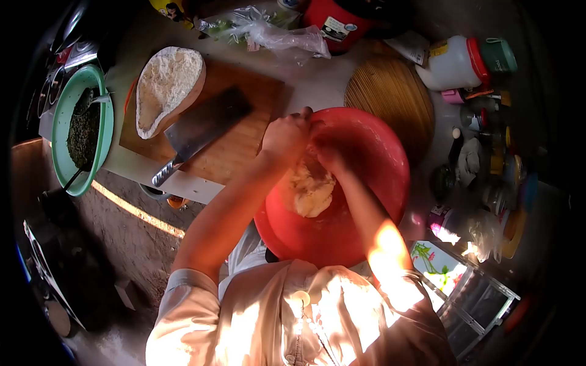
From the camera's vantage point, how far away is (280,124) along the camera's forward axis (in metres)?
0.30

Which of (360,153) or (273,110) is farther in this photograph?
(360,153)

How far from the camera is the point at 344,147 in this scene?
477 mm

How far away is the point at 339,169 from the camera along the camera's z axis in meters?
0.36

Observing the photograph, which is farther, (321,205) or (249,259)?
(249,259)

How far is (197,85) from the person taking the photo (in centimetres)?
27.8

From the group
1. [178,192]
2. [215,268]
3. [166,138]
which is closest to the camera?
[215,268]

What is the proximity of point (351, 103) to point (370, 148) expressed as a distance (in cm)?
13.0

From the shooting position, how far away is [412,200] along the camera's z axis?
0.60 m

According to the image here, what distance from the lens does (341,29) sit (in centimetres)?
28.9

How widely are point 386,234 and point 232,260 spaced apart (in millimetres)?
459

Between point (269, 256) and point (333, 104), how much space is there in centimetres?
41.7

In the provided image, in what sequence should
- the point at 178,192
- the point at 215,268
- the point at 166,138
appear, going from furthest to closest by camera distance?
the point at 178,192
the point at 166,138
the point at 215,268

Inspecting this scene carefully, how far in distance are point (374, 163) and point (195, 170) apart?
45.4 cm

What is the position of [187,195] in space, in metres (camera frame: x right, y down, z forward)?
(-0.282, 0.044, 0.421)

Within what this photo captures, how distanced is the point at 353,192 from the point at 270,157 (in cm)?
16.7

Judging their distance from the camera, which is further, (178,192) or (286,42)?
(178,192)

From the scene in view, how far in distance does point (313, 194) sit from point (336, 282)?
0.616 feet

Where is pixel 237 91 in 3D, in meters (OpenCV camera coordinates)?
(-0.136, -0.202, 0.385)

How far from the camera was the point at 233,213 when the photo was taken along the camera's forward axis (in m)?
0.26

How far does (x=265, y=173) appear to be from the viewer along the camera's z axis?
0.29 metres

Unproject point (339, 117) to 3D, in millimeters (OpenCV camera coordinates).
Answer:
(85, -122, 352)

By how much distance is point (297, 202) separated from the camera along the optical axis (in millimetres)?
379
